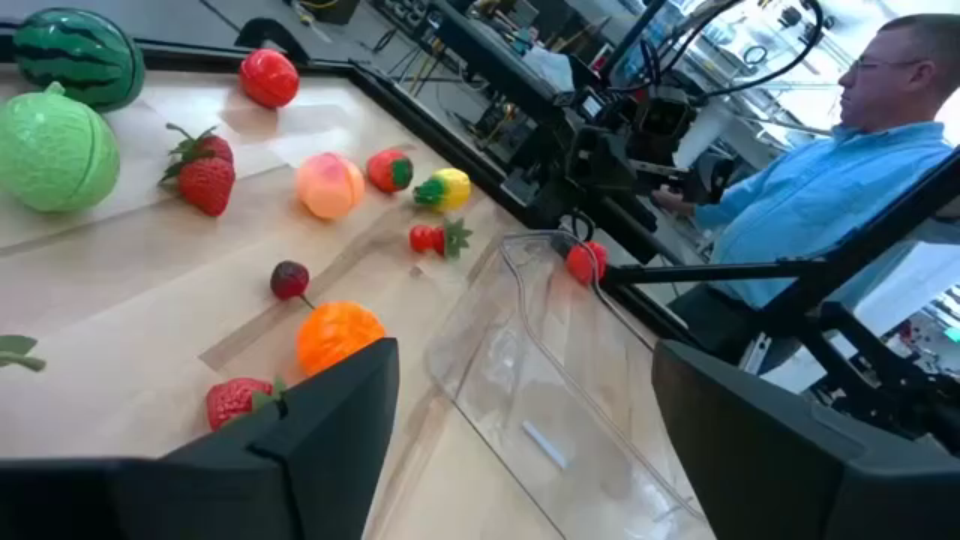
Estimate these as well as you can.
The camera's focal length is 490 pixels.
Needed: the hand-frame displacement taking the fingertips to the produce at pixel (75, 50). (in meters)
0.245 metres to the left, 0.083 metres up and 0.206 metres forward
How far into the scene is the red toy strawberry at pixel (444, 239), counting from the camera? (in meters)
0.409 metres
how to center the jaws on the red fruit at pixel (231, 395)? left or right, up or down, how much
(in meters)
0.116 metres to the left and 0.061 metres down
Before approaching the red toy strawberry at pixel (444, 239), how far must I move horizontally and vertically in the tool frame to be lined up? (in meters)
0.044 metres to the left and 0.056 metres down
